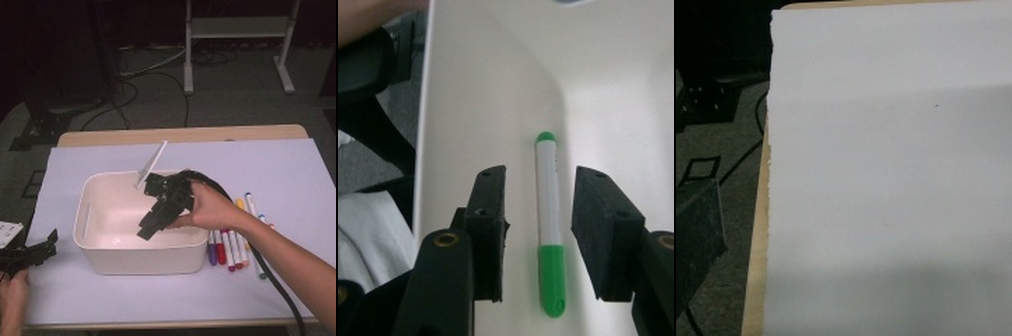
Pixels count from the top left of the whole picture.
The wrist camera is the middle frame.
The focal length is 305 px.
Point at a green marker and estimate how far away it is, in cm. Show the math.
Location: (548, 216)
Endpoints: (548, 132), (552, 316)
Apparent size = √((552 - 548)² + (316 - 132)²) = 184 px
True size ≈ 13.1 cm
Distance from the camera = focal length · true size / apparent size = 305 · 13.1 / 184 = 21.7 cm
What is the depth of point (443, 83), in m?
0.13
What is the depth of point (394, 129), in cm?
47.2
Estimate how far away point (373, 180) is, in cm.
114.6
